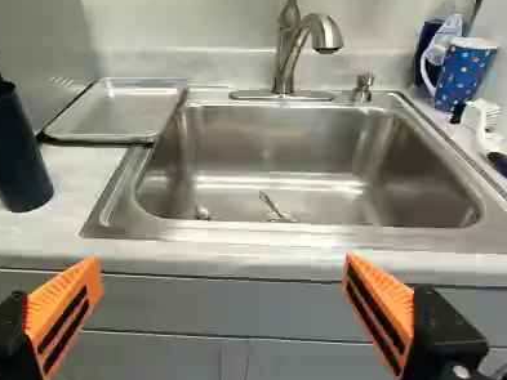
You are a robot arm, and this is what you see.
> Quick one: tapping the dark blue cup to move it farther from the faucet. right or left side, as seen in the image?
Right
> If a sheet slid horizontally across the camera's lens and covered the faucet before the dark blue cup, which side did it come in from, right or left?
Right
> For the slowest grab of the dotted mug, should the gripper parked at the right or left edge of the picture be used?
Left
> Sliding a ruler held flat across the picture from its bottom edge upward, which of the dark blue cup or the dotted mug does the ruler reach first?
The dark blue cup
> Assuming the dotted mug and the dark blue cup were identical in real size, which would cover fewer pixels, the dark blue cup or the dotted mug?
The dotted mug
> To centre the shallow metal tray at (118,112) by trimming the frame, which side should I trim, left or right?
Right
